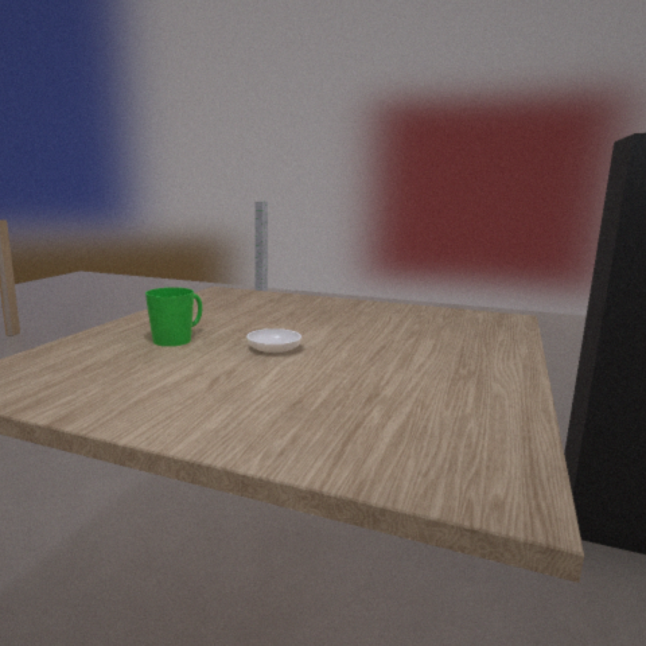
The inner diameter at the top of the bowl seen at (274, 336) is 94 millimeters.
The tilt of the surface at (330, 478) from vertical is 90°.
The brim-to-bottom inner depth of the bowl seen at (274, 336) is 23 millimeters.
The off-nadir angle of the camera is 75°.
